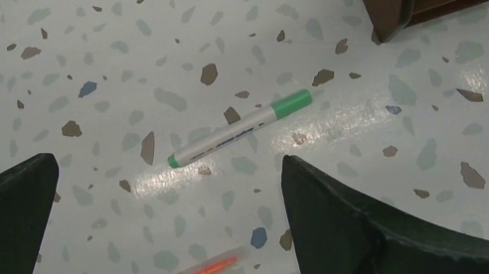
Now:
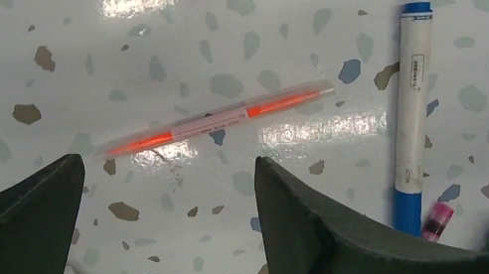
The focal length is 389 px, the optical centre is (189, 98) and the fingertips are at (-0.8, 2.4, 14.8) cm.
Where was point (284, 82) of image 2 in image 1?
[209, 252]
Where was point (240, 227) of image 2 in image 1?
out of view
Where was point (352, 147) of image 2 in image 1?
out of view
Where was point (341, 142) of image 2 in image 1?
out of view
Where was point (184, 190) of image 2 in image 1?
out of view
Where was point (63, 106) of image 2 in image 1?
out of view
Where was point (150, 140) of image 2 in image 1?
out of view
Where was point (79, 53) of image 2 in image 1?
[58, 245]
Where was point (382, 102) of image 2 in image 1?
[291, 261]
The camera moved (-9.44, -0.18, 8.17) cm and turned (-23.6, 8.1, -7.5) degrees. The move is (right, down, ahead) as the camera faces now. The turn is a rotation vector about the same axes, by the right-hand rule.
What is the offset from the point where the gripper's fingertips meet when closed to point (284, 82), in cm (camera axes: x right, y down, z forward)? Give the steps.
Match in image 1: (209, 252)
Lens distortion: small
Corrected for the turn = (209, 252) rotated by (23.6, -8.1, 7.5) degrees = (145, 83)
Shift in x = 145 - 284 = -139 px
Pixels from centre = 145 - 189 = -44 px
Depth = (focal length * move right - pixels from centre * move ahead) / shift = (389 * (-9.44) - (-44) * 8.17) / (-139) = (-3672.16 - (-359.48)) / (-139) = -3312.68 / (-139) = 23.8 cm
Right of the camera = (x - centre x) * depth / focal length = (284 - 189) * 23.8 / 389 = 5.8 cm
Down from the camera = (y - centre y) * depth / focal length = (82 - 98) * 23.8 / 389 = -1.0 cm
Offset = (right, down, depth) - fingertips = (5.8, -1.0, 23.8) - (-0.8, 2.4, 14.8) = (6.6, -3.4, 9.0) cm
Is that point where the fingertips would close? no
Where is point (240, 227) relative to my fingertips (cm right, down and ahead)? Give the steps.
Match in image 1: out of view, so can't triangulate
Depth by eye ≈ 25.9 cm
Right of the camera = (x - centre x) * depth / focal length = (240 - 189) * 25.9 / 389 = 3.4 cm
Down from the camera = (y - centre y) * depth / focal length = (227 - 98) * 25.9 / 389 = 8.6 cm
Offset = (right, down, depth) - fingertips = (3.4, 8.6, 25.9) - (-0.8, 2.4, 14.8) = (4.2, 6.2, 11.1) cm
Is that point where the fingertips would close? no
